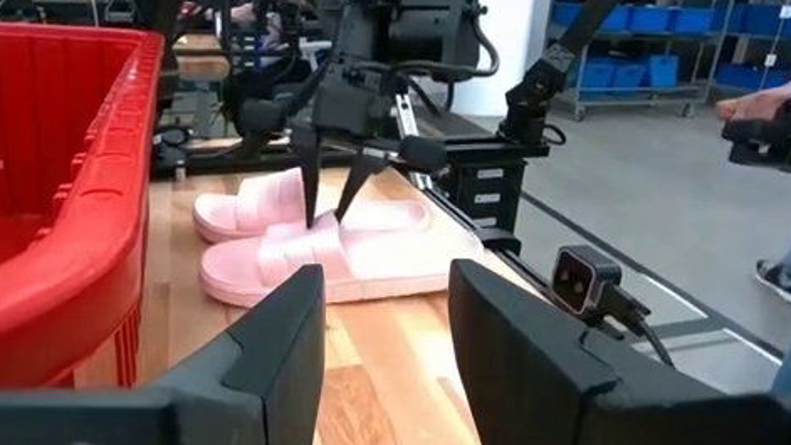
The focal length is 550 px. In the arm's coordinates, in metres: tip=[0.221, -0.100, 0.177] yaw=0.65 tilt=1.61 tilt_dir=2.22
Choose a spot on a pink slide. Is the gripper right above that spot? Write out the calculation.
Pink slide: pixel (382, 262)
Going straight down, the gripper lands: below the picture
Error right in the picture ≈ 0.033 m
Error up in the picture ≈ 0.368 m
Picture right, in the arm's axes = (cos(yaw), sin(yaw)) = (cos(0.65), sin(0.65)) = (0.796, 0.605)
Picture up, in the arm's axes = (-sin(yaw), cos(yaw)) = (-0.605, 0.796)
Move = error right × picture right + error up × picture up = 0.033 × (0.796, 0.605) + 0.368 × (-0.605, 0.796) = (-0.196, 0.313) m
Target = tip + move = (0.221, -0.100) + (-0.196, 0.313) = (0.025, 0.213) m
Length of the move = √((-0.196)² + 0.313²) = 0.369 m
Lined up (within 0.02 m)? 0.369 ≥ 0.02, so no
